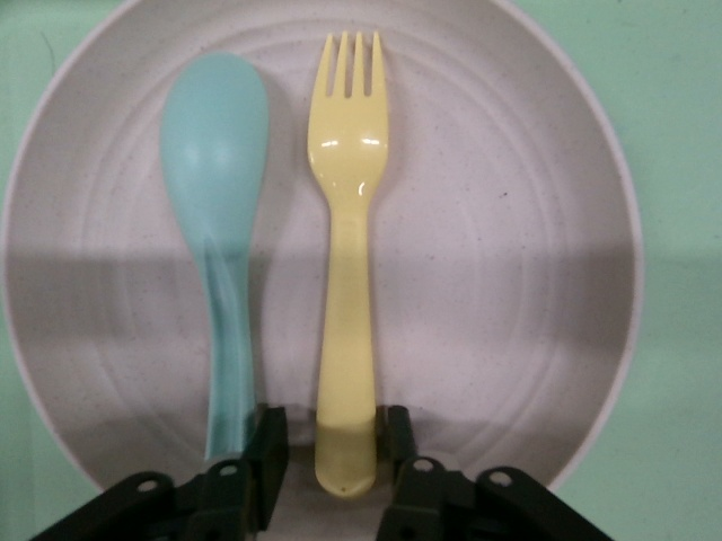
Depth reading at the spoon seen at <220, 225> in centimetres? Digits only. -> 13.5
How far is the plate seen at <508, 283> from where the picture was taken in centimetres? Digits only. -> 15.1
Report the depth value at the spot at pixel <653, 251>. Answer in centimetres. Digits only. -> 14.8
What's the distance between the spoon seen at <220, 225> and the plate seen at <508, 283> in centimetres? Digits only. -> 9.7
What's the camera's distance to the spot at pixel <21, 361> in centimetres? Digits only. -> 13.6
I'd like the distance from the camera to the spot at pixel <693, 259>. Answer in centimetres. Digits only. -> 14.7
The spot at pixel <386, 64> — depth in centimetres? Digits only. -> 14.3
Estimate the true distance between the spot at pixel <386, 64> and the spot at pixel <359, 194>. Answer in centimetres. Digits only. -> 4.4
